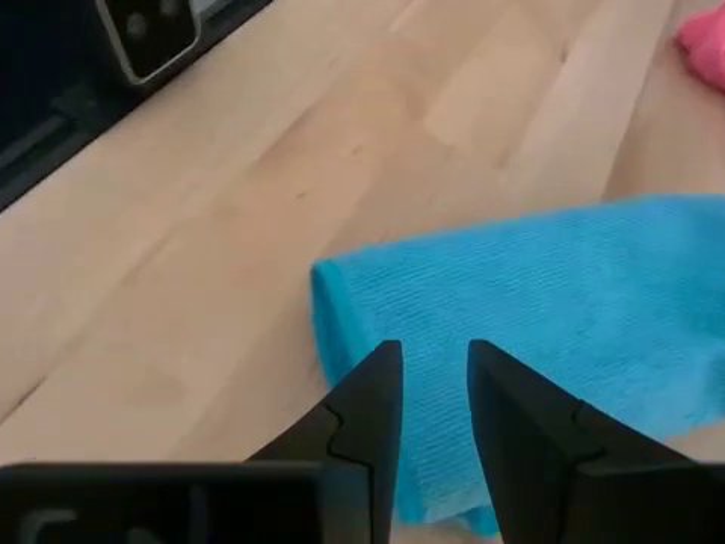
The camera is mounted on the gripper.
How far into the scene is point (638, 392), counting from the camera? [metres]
0.171 metres

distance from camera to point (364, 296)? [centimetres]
17.8 centimetres

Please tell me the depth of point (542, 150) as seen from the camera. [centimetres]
23.5 centimetres

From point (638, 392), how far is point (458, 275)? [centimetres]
7.8 centimetres

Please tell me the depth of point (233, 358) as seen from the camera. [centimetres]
16.8 centimetres

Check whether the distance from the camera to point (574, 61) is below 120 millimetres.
no

